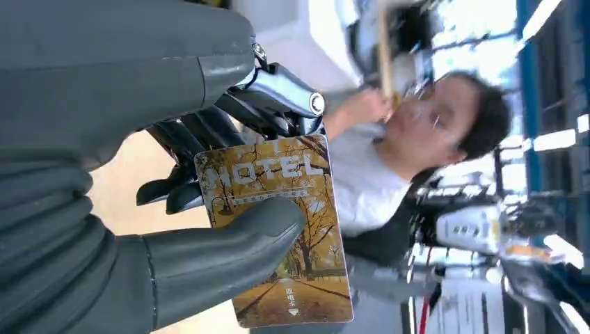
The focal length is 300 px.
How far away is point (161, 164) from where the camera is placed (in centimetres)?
42.4

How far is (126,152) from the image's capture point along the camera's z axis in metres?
0.378

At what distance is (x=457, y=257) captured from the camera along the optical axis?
177.8cm
